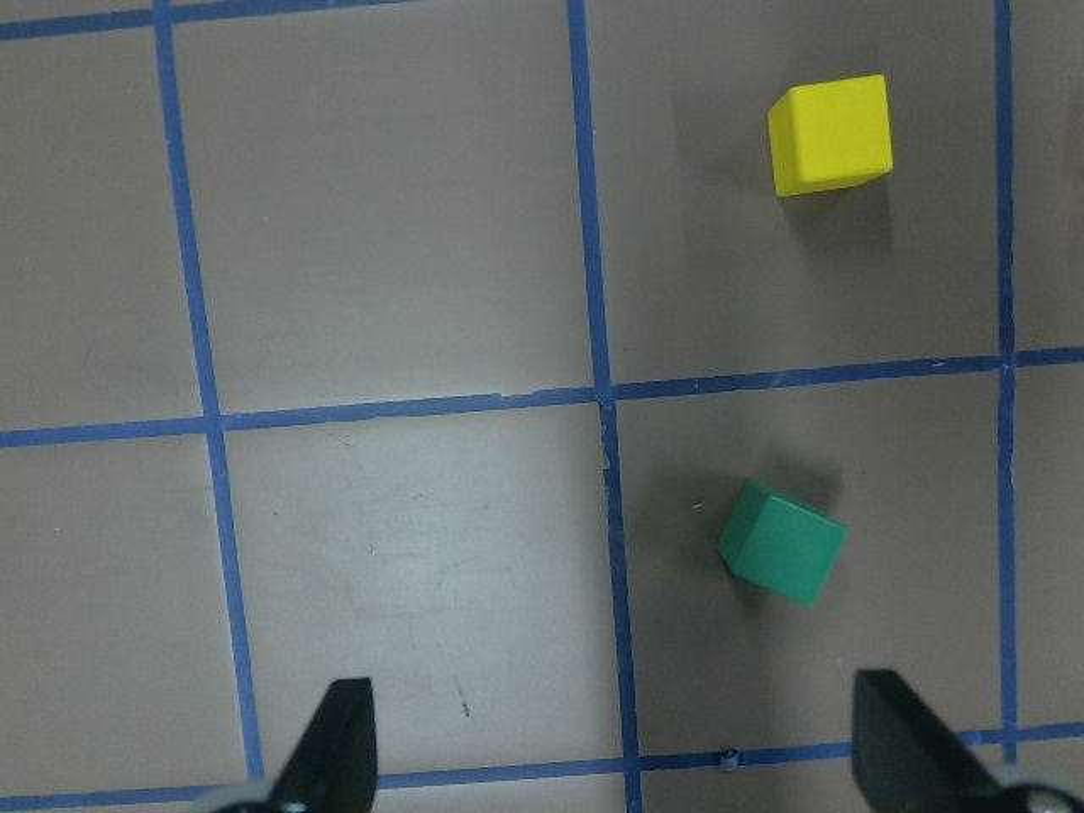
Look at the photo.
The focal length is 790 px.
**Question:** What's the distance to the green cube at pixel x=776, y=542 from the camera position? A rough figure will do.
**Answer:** 44 cm

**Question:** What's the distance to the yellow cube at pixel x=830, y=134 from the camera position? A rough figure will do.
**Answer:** 41 cm

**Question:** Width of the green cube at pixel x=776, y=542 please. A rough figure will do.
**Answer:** 6 cm

